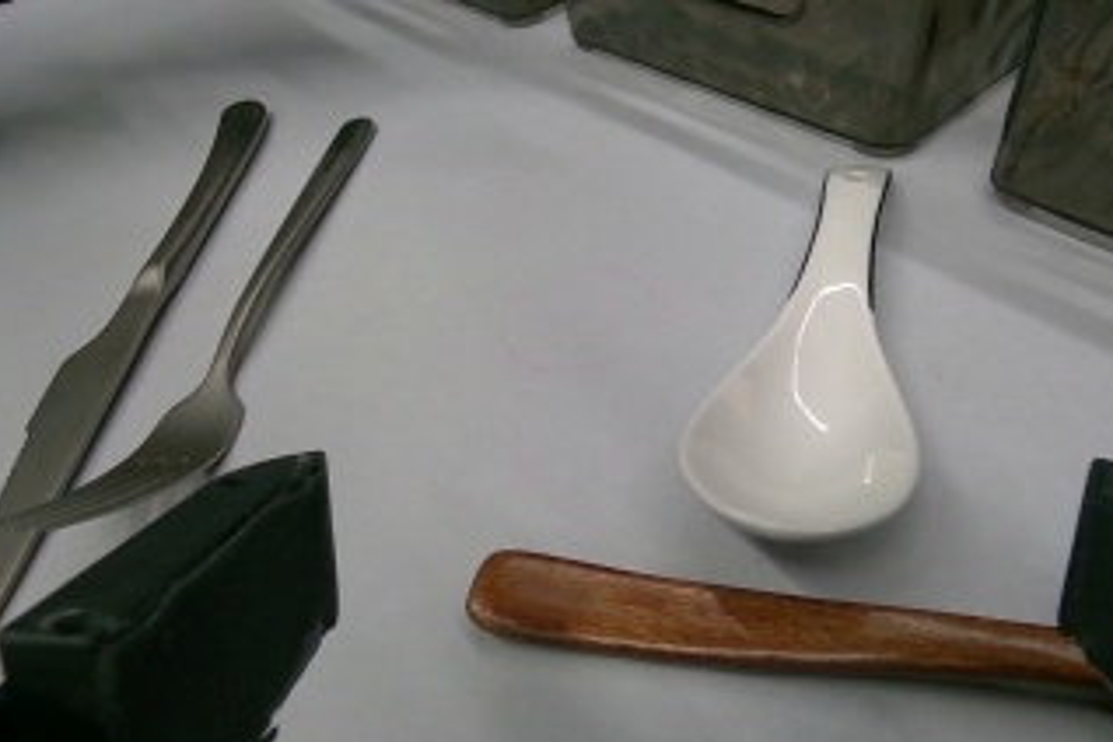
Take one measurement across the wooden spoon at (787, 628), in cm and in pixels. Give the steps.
Physical size: about 1.3 cm
Edges: (782, 671), (792, 595)
Size in pixels = sqrt((792 - 782)^2 + (671 - 595)^2) = 77 px
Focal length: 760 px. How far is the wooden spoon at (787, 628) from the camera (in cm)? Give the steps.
Distance = focal length * physical size / size in pixels = 760 * 1.3 / 77 = 12.8 cm
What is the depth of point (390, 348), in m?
0.20
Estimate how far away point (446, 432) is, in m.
0.17
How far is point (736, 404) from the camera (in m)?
0.15
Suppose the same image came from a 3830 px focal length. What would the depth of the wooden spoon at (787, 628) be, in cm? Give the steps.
Distance = focal length * physical size / size in pixels = 3830 * 1.3 / 77 = 64.7 cm
